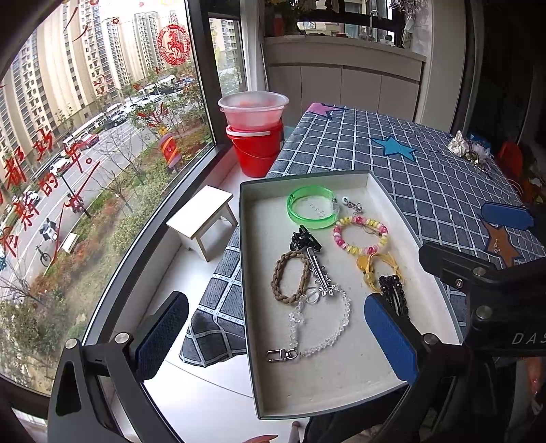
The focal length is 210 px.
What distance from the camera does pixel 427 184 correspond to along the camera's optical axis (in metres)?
0.333

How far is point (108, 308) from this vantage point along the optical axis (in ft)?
1.924

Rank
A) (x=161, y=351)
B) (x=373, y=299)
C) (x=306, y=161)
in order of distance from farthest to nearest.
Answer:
(x=306, y=161) → (x=373, y=299) → (x=161, y=351)

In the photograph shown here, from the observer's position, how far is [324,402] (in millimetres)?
143

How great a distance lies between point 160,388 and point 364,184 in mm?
925

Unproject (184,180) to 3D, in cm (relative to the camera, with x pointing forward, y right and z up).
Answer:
(103.7, -49.4, 28.6)

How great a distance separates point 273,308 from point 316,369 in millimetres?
78

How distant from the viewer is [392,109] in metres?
1.172

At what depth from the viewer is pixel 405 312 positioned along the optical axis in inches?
7.19

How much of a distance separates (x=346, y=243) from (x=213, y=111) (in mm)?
1220

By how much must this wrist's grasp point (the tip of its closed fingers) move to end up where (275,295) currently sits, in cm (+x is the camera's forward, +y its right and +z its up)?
(8.6, 0.0, -3.2)

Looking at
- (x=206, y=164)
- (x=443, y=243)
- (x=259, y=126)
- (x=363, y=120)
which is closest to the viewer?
(x=443, y=243)

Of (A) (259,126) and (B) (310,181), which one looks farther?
(A) (259,126)

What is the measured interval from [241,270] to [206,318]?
76 mm

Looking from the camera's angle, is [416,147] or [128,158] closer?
[416,147]

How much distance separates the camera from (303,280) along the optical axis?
0.724 feet

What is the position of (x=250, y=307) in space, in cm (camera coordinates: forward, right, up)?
(20.2, -2.6, -7.5)

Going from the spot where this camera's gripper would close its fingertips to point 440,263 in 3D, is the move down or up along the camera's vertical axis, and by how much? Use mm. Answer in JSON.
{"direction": "up", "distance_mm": 18}

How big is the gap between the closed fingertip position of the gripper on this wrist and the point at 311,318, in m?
0.094

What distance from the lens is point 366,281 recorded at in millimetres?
213

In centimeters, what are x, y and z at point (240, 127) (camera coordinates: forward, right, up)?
(104.4, -19.2, 58.1)

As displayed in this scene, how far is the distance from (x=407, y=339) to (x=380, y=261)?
18.9cm

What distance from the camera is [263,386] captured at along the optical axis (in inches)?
6.22

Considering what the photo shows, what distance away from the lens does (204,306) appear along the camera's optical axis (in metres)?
0.217

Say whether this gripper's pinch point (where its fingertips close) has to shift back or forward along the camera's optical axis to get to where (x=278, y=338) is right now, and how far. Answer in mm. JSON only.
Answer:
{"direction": "forward", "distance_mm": 58}

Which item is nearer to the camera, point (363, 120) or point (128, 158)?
point (363, 120)

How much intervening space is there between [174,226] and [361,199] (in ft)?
2.516
